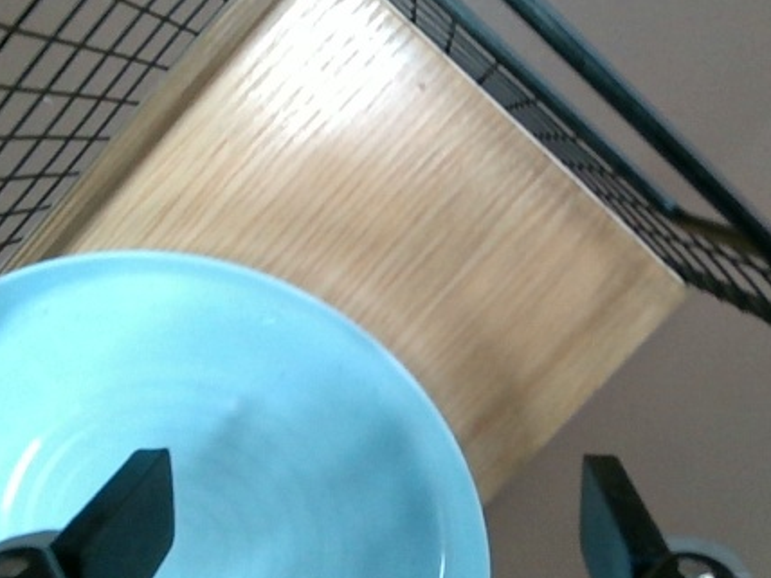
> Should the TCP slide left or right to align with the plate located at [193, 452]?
left
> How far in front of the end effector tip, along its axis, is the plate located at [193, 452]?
0.034 m
